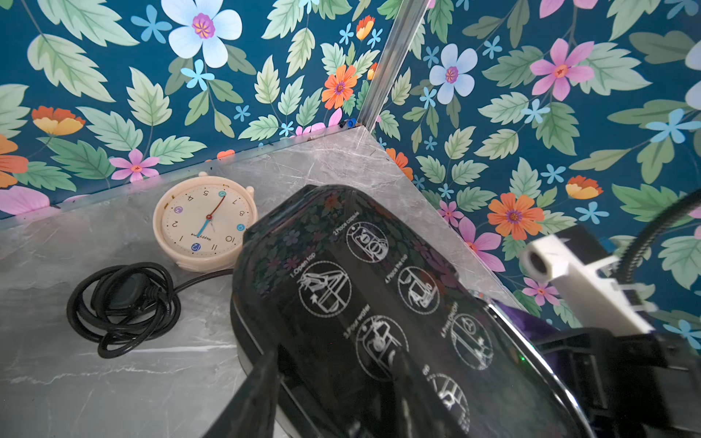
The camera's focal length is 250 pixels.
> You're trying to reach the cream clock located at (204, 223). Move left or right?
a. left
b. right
a. left
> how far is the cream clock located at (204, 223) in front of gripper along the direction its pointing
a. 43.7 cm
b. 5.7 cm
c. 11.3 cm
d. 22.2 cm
d. 22.2 cm
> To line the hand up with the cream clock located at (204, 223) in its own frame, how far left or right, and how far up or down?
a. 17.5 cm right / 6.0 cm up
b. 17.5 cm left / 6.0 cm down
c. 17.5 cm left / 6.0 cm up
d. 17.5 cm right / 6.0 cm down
b. 17.5 cm left / 6.0 cm down
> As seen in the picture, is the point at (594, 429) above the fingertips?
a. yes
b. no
b. no
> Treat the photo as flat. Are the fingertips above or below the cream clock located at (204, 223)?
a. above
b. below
b. below
